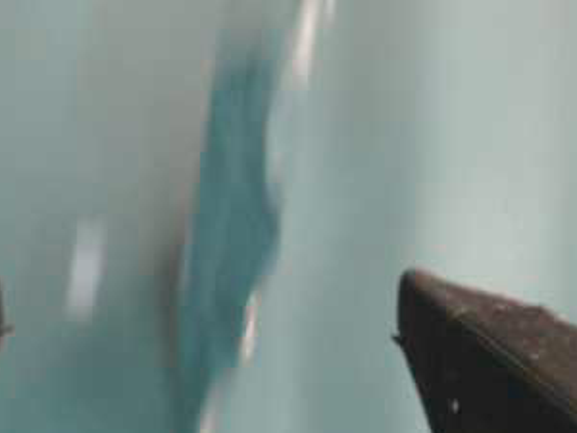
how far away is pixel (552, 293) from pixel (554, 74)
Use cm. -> Approximately 9.9 cm.
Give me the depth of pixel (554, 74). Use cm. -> That's 44.7 cm.
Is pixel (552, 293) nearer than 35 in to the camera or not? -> yes
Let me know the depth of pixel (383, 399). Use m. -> Estimated at 0.352 m.
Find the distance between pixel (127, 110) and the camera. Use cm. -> Around 40.5 cm.
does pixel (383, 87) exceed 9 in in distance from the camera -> yes
